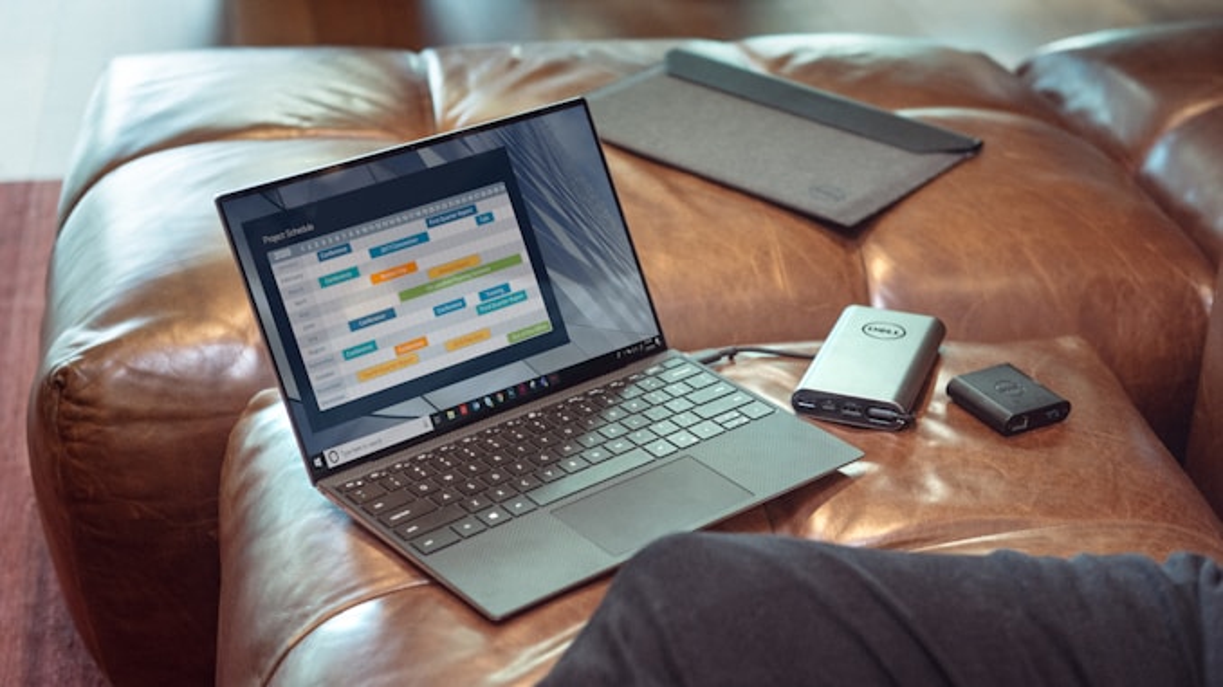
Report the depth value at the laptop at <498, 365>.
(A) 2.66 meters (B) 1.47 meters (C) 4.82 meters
(B) 1.47 meters
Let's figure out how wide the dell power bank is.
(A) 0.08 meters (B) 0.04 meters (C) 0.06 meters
(A) 0.08 meters
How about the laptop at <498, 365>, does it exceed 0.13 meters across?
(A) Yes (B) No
(A) Yes
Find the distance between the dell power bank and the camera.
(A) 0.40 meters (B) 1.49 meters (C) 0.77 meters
(B) 1.49 meters
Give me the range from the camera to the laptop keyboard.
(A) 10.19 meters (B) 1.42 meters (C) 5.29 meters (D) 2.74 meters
(B) 1.42 meters
